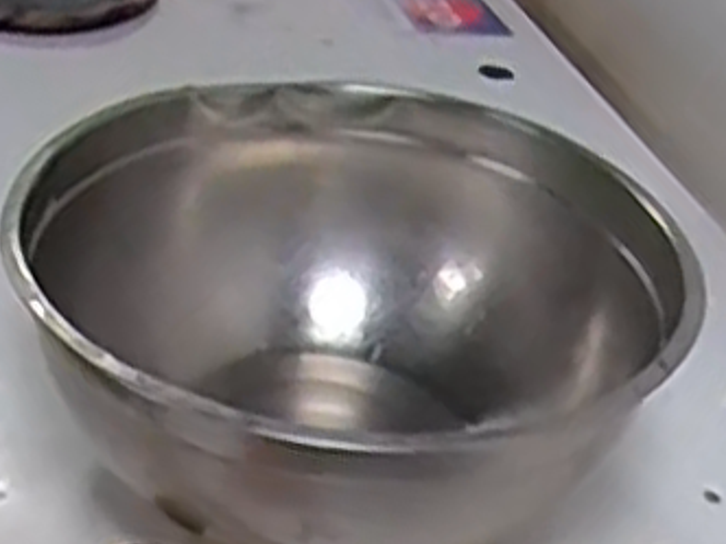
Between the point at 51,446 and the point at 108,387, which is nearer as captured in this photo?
the point at 108,387

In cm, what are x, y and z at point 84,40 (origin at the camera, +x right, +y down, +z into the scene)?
(-28.7, -24.0, 145.3)

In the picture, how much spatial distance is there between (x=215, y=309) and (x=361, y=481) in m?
0.25

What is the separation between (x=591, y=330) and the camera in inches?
30.09

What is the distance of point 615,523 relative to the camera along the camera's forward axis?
2.546ft

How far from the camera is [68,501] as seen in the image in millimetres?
716

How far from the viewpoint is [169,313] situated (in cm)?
81.7

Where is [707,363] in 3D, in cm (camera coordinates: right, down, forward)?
(21.2, 5.7, 90.9)

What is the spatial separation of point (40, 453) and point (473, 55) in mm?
761

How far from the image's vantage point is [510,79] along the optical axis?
1353 mm

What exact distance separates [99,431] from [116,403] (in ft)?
0.12

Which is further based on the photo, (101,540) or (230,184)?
(230,184)

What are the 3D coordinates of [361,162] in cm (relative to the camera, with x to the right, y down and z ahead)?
(-0.1, -6.2, 81.5)

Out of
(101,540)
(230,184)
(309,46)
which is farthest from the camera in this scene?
(309,46)

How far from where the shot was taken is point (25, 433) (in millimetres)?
760

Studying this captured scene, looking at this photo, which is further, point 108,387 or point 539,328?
point 539,328

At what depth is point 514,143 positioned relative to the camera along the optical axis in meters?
0.82

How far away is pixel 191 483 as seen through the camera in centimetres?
67.0

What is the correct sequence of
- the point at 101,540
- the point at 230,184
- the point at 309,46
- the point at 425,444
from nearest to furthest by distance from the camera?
the point at 425,444, the point at 101,540, the point at 230,184, the point at 309,46

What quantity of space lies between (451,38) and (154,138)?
63.7 centimetres

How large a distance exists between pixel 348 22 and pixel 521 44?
171 mm

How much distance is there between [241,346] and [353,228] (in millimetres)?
97

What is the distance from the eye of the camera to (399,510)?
24.33 inches
